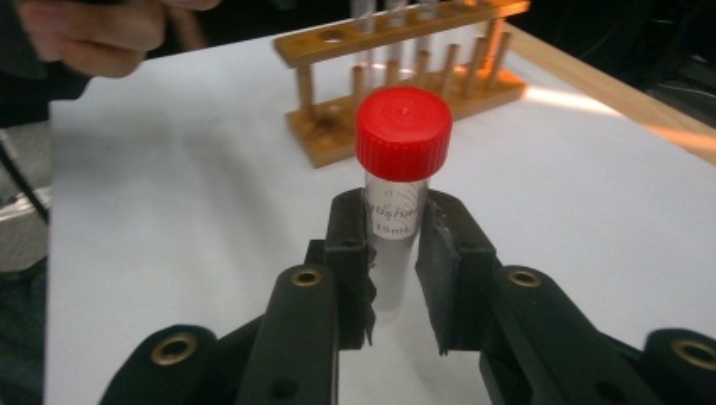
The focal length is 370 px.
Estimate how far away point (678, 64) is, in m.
1.46
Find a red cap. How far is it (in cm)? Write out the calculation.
Location: (404, 120)
Edge pixels: (404, 88), (404, 181)
Size in the image = 181 - 88 = 93 px
True size: about 1.7 cm
Distance = focal length * true size / size in the image = 370 * 1.7 / 93 = 6.8 cm
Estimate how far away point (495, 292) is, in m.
0.07
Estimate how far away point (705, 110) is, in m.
1.45
